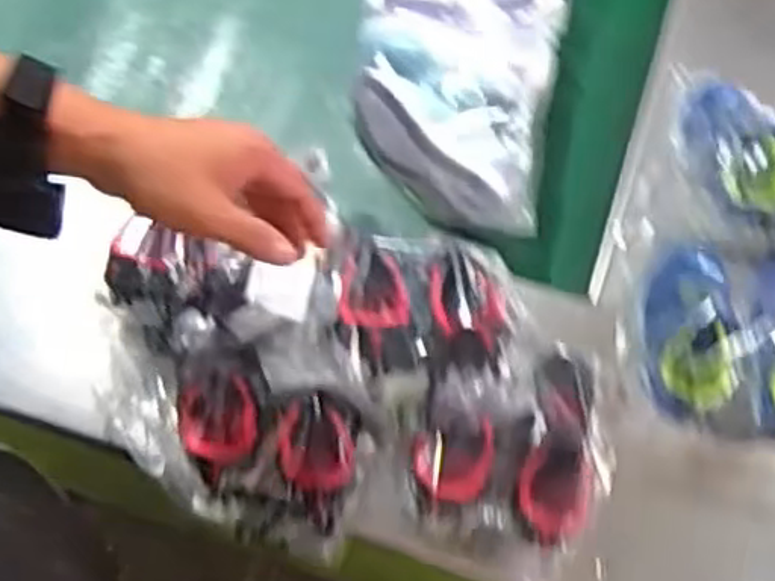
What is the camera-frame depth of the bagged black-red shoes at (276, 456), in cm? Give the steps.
Edges: (176, 375), (377, 445)
True span across the line of sight: about 15.7 cm
Span in the image = sqrt((377 - 176)^2 + (445 - 375)^2) = 213 px
Focal length: about 970 px
Depth = focal length * true span / span in the image = 970 * 15.7 / 213 = 71.5 cm
